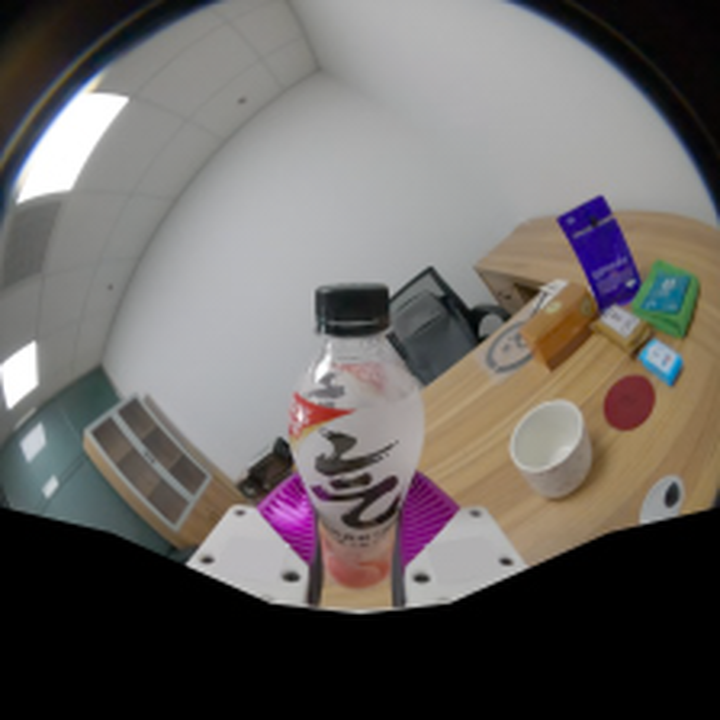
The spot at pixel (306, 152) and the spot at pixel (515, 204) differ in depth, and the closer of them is the spot at pixel (515, 204).
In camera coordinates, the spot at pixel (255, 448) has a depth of 2.17 m.
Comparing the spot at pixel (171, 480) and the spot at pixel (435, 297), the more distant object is the spot at pixel (171, 480).
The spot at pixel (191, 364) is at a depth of 1.98 m.
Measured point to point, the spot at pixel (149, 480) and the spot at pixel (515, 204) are 3.19 m apart.
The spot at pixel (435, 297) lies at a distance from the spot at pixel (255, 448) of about 1.86 m.
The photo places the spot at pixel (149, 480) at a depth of 1.63 m.
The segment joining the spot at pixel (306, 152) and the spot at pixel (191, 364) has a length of 1.80 m.
